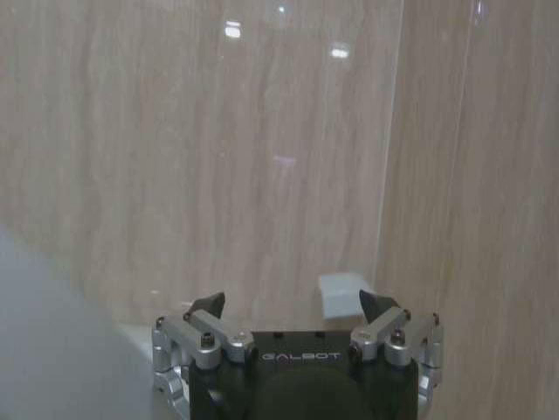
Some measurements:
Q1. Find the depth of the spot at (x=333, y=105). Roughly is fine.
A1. Approximately 65 cm

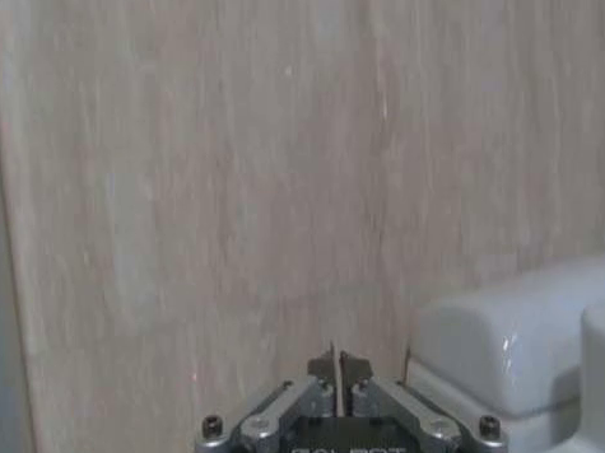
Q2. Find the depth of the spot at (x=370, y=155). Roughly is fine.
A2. Approximately 47 cm

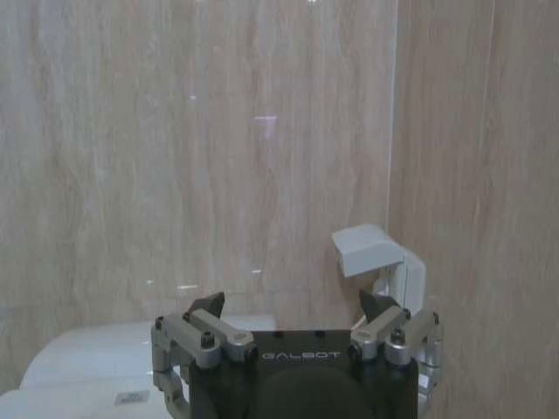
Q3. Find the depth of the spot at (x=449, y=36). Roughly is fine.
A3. Approximately 44 cm

